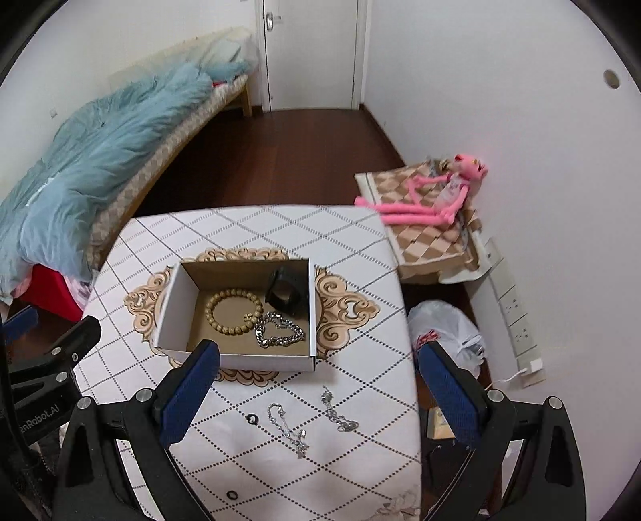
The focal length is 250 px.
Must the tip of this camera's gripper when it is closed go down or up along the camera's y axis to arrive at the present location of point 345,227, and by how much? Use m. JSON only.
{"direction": "up", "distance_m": 0.115}

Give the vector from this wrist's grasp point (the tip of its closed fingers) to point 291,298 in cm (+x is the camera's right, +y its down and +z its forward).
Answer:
(-3.5, -0.5, 17.2)

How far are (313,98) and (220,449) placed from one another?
2.53 metres

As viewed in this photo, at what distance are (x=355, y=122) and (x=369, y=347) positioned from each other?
6.812 feet

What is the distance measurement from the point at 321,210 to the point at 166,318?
320 mm

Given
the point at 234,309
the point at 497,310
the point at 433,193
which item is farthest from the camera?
the point at 433,193

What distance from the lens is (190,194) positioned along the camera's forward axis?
1.21 meters

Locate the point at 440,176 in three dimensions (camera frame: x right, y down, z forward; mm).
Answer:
(453, -358, 790)

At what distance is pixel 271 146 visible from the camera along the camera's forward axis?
152.1 centimetres

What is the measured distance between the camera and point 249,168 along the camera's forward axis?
135.1 cm

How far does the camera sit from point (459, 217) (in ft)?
2.37

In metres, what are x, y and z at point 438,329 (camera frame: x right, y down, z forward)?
(0.332, 0.158, 0.618)

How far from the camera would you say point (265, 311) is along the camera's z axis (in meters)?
0.33

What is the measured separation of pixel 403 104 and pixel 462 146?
0.68 meters

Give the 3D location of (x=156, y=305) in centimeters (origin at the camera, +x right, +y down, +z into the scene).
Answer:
(-25.8, 5.2, 32.9)

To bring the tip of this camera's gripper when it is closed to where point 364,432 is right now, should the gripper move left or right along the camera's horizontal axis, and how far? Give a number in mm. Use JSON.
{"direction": "right", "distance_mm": 52}

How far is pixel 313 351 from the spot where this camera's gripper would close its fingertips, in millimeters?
106

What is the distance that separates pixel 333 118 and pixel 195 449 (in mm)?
2295

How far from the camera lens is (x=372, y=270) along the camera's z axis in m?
0.37

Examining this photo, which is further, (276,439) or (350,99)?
(350,99)

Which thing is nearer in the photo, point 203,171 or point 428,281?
point 428,281

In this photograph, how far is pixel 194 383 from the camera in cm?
8.0

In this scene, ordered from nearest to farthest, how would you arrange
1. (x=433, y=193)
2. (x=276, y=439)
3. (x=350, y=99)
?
1. (x=276, y=439)
2. (x=433, y=193)
3. (x=350, y=99)

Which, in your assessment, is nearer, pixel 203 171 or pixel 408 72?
pixel 408 72

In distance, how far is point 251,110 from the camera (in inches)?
74.55

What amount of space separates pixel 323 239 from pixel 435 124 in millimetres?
878

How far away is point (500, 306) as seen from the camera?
0.57 m
